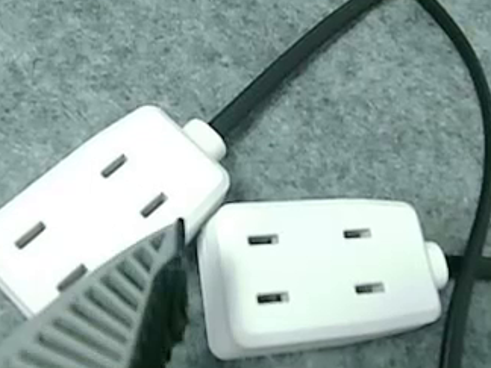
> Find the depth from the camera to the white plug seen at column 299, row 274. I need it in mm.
141 millimeters
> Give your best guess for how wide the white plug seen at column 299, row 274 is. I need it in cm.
3.0 centimeters
